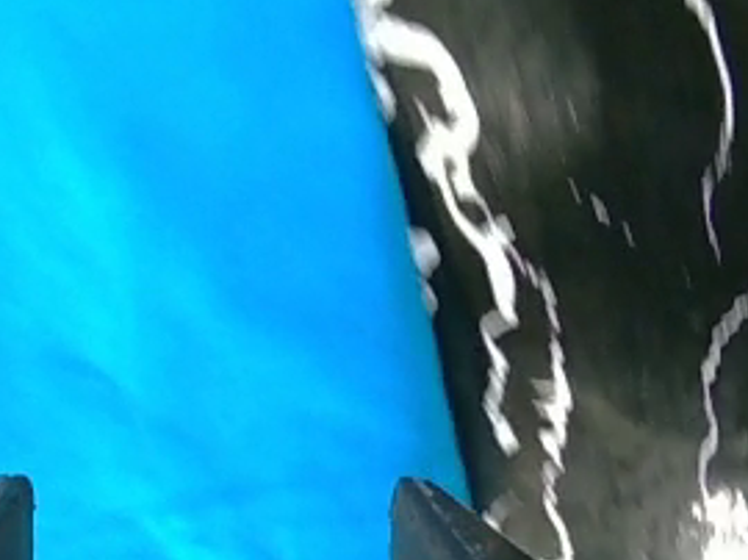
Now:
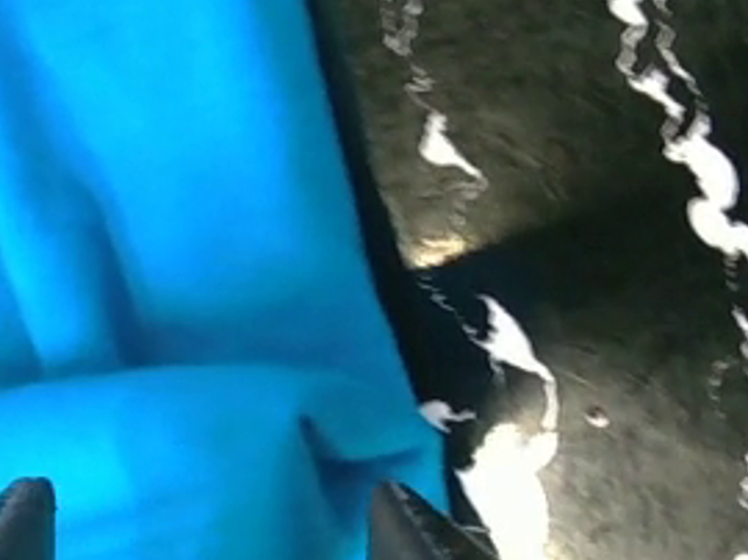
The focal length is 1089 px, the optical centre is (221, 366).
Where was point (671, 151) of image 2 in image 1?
out of view
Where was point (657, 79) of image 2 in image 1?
out of view
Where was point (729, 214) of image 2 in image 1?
out of view
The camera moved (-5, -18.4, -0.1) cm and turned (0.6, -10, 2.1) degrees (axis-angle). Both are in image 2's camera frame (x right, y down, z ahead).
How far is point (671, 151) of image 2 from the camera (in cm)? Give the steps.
Match in image 1: out of view, so can't triangulate
Depth ≈ 16.1 cm
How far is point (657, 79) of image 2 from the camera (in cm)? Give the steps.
Match in image 1: out of view, so can't triangulate
Depth ≈ 15.9 cm
